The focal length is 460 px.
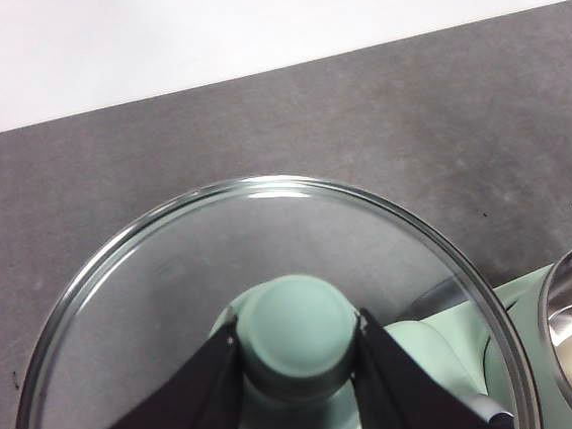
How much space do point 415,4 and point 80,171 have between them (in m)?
0.464

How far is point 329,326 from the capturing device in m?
0.106

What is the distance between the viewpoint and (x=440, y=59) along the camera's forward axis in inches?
24.42

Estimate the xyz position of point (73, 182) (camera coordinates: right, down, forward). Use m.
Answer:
(-0.216, -0.032, 0.476)

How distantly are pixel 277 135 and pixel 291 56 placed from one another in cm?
12.5

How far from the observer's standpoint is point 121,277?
160mm

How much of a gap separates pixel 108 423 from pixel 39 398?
2.4cm

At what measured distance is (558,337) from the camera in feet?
1.064

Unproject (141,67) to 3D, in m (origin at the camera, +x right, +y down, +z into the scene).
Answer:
(-0.158, -0.162, 0.512)

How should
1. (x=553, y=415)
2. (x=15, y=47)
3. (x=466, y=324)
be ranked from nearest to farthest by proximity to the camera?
1. (x=553, y=415)
2. (x=466, y=324)
3. (x=15, y=47)

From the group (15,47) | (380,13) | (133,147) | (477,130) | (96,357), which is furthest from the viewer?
(380,13)

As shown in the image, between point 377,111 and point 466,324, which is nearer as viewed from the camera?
point 466,324

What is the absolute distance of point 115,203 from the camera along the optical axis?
18.26 inches

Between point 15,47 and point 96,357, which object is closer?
point 96,357

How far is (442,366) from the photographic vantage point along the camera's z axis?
0.280m

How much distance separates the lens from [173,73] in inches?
21.09

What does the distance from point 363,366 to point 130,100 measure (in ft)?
1.678

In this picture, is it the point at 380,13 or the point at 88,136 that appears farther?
the point at 380,13

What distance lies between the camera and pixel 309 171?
0.502 m

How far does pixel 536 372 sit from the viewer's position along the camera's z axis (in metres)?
0.269

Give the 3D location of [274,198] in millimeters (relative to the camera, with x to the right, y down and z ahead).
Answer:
(-4, -6, 175)

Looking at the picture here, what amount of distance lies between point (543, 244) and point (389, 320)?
24.5 cm

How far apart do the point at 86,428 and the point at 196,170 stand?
0.368m
